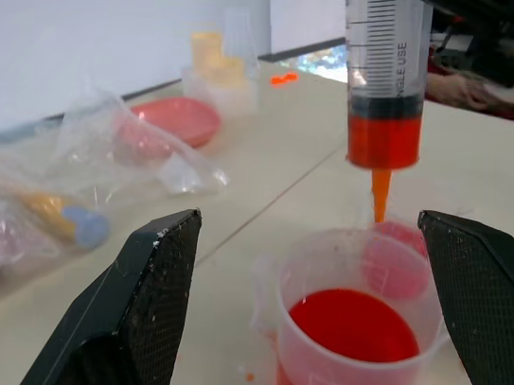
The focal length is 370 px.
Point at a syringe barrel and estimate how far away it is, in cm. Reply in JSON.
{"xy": [388, 22], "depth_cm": 17.0}
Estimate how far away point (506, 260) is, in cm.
6.8
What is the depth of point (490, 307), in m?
0.07
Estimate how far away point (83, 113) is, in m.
0.49
